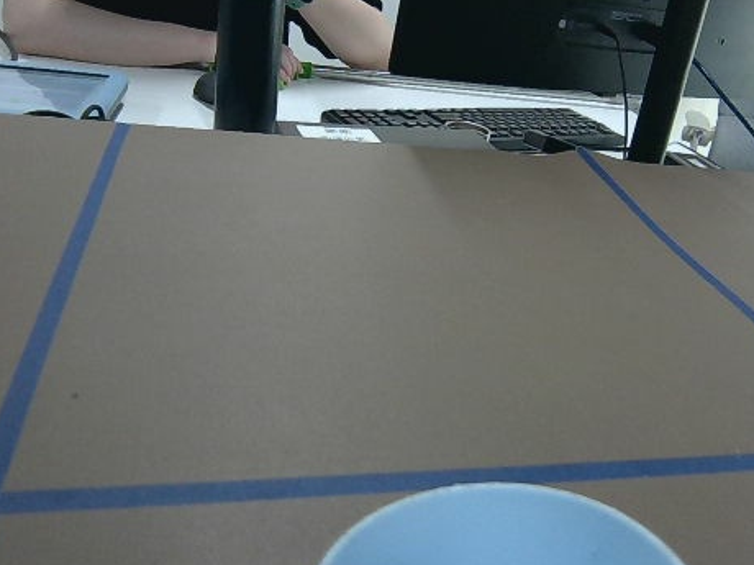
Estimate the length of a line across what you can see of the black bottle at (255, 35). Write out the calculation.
Actual size: about 6.6 cm
Endpoints: (218, 33), (281, 37)
Size in pixels = sqrt((281 - 218)^2 + (37 - 33)^2) = 63 px
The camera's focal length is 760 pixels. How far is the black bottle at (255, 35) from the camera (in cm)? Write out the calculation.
Distance from the camera = focal length * actual size / size in pixels = 760 * 6.6 / 63 = 79.6 cm
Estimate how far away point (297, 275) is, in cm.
42.7
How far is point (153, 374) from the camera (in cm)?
33.0
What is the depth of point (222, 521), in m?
0.26
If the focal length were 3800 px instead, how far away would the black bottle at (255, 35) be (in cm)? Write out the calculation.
Distance from the camera = focal length * actual size / size in pixels = 3800 * 6.6 / 63 = 398.1 cm
